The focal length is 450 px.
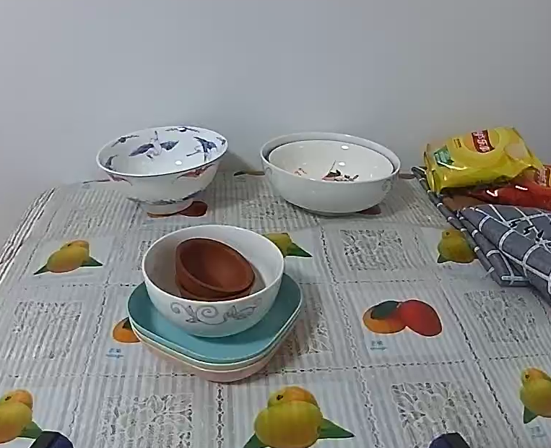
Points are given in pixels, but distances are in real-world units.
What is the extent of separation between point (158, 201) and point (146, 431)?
1.061 feet

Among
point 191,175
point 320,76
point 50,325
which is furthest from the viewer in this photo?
point 320,76

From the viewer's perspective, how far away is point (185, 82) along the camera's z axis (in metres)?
0.658

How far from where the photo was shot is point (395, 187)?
705 mm

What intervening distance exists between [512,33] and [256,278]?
63.8cm

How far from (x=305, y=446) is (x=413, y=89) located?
59.6 centimetres

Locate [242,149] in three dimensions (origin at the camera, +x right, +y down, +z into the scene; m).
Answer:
(-0.053, -0.122, 0.720)

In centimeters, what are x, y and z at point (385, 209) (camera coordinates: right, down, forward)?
(15.9, -2.4, 63.3)

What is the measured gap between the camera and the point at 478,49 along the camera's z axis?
2.197ft

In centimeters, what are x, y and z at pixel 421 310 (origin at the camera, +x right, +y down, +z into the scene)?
(15.5, 8.6, 44.6)

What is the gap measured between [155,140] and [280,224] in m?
0.248

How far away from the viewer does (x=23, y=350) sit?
1.232ft

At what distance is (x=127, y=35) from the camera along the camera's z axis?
0.611 meters

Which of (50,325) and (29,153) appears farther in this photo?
(29,153)

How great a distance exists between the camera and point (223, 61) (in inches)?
25.63

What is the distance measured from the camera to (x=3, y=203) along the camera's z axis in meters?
0.698

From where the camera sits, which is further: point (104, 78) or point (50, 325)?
point (104, 78)

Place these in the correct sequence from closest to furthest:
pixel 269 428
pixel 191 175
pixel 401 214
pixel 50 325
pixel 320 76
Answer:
1. pixel 269 428
2. pixel 50 325
3. pixel 191 175
4. pixel 401 214
5. pixel 320 76

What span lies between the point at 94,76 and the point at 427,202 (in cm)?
54.8

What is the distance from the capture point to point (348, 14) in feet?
2.078

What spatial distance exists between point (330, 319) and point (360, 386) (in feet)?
0.278

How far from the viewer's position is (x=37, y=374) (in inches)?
13.82

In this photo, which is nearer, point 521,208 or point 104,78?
point 521,208
